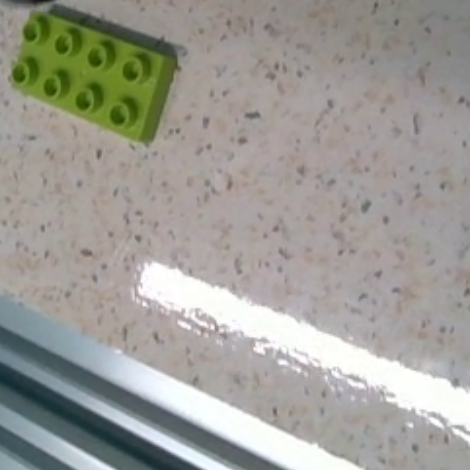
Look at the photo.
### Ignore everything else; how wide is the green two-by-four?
0.030 meters wide.

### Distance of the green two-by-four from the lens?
0.273 meters.

